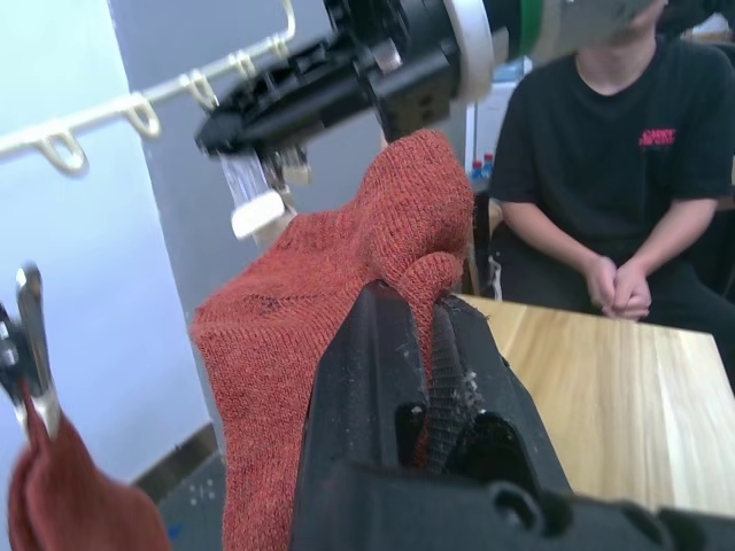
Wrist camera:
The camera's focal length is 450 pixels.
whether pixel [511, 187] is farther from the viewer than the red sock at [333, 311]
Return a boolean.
True

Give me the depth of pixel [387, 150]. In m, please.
I'd say 0.116 m.

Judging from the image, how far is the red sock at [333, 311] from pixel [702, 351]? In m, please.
roughly 0.436 m

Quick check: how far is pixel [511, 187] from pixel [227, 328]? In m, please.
About 0.957 m.

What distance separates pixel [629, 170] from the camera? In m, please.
I'd say 0.880 m.

